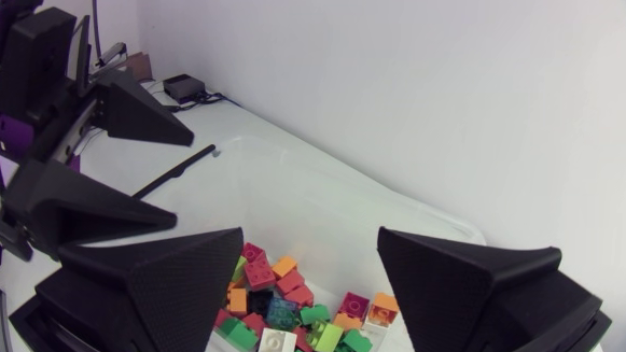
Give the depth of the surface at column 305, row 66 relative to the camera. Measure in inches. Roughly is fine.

20 in.

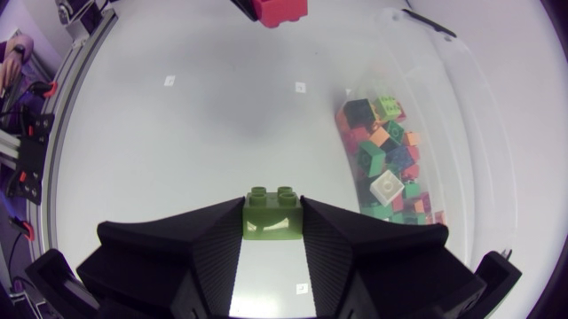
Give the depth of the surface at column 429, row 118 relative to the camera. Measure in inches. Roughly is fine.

5 in.

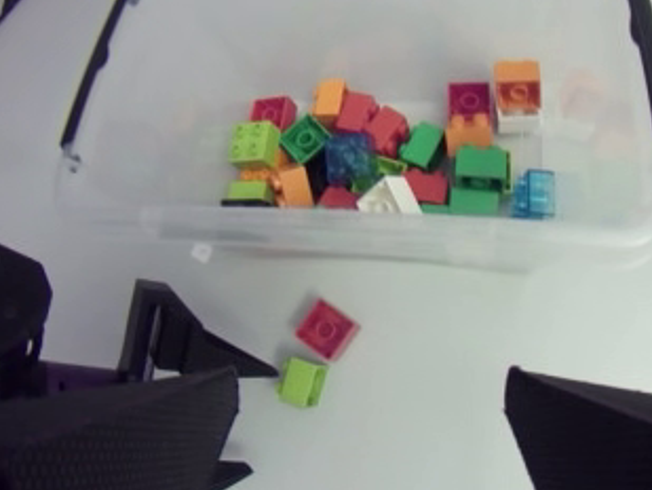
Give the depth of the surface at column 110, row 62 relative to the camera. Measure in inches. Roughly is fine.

9 in.

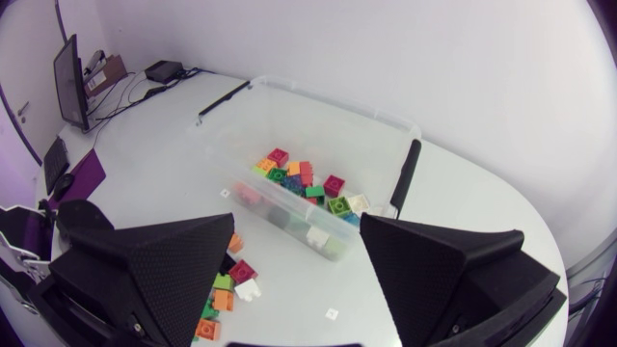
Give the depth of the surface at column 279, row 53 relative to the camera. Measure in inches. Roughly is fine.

23 in.

